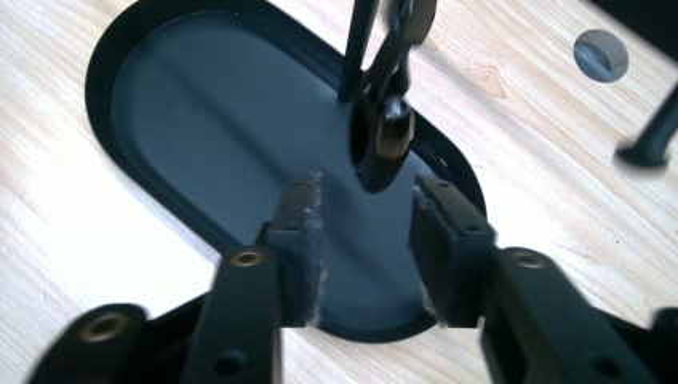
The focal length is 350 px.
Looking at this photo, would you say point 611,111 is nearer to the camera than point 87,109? no
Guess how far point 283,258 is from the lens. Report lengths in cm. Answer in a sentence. From the lens, point 283,258 is about 7.5 centimetres away.
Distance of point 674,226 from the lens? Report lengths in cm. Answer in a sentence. Point 674,226 has a depth from the camera of 27.5 centimetres.
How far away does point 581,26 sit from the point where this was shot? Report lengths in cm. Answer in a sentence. By my estimate, point 581,26 is 29.9 centimetres from the camera.
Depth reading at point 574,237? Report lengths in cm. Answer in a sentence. Along the camera's viewing axis, point 574,237 is 26.7 centimetres out.
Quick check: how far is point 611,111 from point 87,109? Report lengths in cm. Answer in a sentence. Measured point to point, point 611,111 and point 87,109 are 40.4 centimetres apart.
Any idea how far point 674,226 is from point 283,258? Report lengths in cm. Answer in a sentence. The real-world distance between point 674,226 and point 283,258 is approximately 34.4 centimetres.
